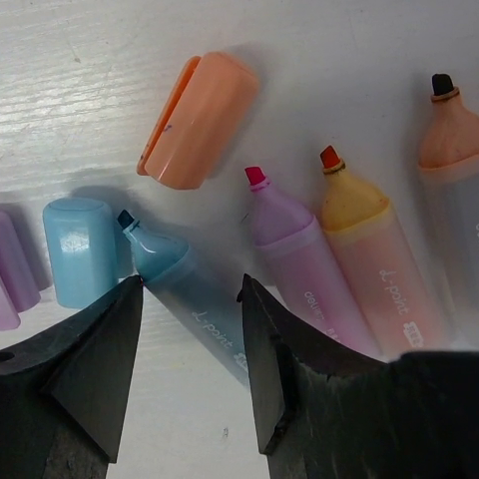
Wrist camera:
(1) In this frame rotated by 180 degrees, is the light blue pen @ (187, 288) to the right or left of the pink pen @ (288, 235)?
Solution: Right
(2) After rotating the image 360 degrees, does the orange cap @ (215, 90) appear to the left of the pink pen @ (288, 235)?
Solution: Yes
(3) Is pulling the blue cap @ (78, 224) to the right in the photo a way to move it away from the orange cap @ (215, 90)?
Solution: No
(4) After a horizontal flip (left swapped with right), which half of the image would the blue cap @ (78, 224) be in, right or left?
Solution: Right
